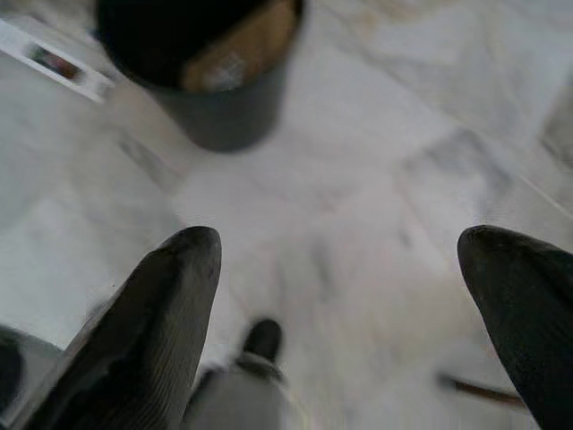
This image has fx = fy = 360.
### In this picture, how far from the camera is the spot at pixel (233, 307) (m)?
Close to 0.680m.

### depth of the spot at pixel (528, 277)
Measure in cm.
Depth: 7.1cm.

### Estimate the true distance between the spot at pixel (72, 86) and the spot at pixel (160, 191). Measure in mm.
Somewhere around 305mm.

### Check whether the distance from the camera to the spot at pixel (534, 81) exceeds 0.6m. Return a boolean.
True

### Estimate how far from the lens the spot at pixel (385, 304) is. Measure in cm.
About 69.1cm.

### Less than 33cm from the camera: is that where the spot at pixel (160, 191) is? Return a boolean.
False

